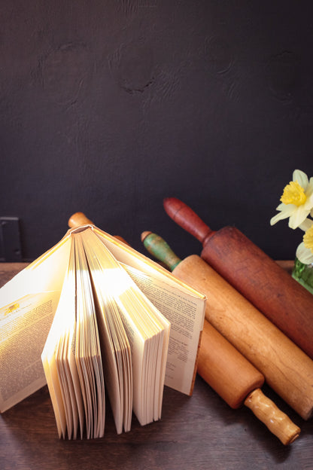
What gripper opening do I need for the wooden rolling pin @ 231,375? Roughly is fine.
51 millimetres
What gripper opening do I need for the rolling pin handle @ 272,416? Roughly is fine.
24 millimetres
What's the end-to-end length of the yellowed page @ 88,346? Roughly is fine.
217 millimetres
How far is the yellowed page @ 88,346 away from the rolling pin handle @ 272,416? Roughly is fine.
239 millimetres
